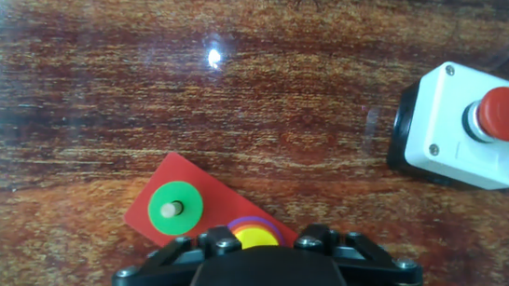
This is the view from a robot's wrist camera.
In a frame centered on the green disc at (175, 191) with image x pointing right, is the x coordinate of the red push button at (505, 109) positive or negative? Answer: positive
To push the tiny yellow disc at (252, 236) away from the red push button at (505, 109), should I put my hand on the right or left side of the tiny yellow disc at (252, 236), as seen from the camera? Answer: right
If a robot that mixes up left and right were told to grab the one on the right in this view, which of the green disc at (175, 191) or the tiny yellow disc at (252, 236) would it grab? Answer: the green disc
